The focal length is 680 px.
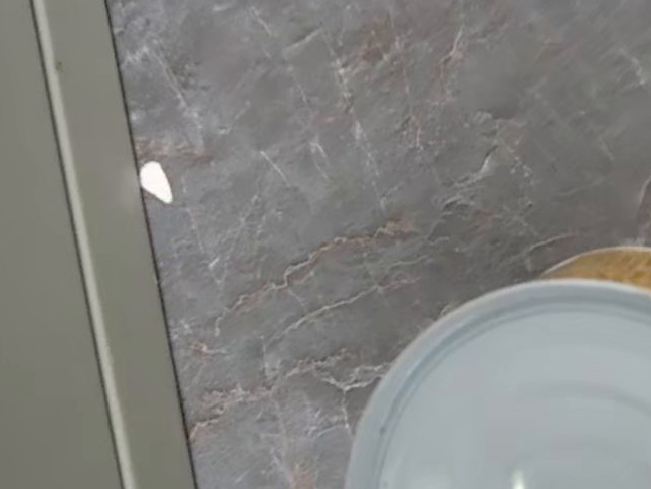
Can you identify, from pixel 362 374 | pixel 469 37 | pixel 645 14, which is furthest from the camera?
pixel 362 374

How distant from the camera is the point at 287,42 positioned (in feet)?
0.60

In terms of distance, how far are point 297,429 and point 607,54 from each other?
4.71 inches

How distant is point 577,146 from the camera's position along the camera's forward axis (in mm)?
145

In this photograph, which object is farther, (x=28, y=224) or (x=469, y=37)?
(x=28, y=224)

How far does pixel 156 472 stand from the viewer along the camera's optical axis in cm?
20.1

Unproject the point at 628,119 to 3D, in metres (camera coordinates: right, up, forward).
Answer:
(0.066, 0.026, 0.138)

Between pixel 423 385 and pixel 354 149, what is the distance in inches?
3.75

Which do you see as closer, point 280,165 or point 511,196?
point 511,196

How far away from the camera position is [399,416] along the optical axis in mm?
91

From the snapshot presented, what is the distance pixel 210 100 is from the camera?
0.20m

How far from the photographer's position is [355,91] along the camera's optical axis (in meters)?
0.17

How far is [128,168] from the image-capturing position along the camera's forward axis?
210mm

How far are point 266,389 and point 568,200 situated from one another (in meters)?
0.10

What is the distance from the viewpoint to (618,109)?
13.9cm

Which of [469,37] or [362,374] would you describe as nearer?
[469,37]

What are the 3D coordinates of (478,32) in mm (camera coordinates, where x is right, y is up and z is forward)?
(36, 46, 155)

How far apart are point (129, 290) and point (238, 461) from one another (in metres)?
0.05

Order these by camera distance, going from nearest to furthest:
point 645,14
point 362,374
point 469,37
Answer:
point 645,14, point 469,37, point 362,374

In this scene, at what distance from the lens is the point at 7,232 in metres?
0.18

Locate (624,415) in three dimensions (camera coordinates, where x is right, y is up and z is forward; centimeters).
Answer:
(3.6, -1.9, 7.6)

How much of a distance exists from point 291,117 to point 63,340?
75 millimetres

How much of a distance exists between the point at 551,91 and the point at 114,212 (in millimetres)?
121
